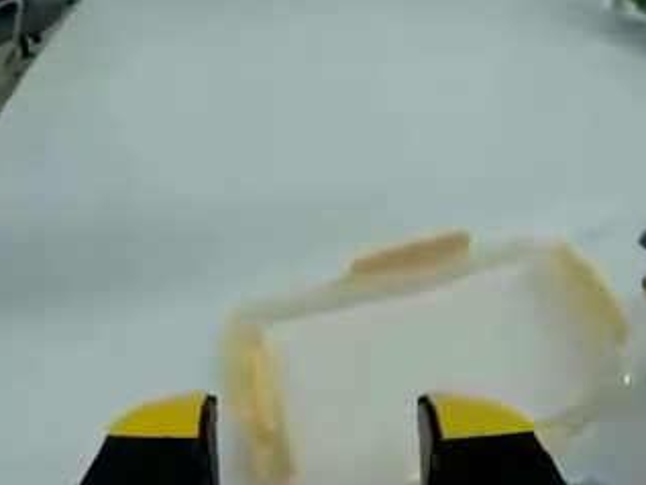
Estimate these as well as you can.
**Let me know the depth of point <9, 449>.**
Approximately 15.1 cm

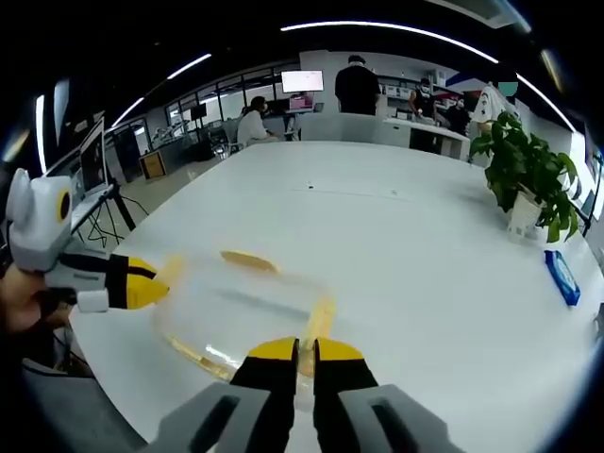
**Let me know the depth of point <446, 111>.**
Approximately 212.6 cm

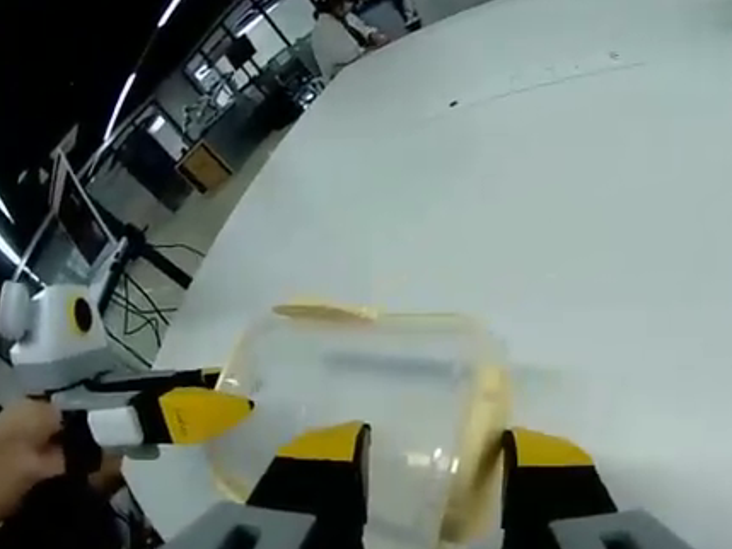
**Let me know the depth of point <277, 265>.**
Approximately 41.6 cm

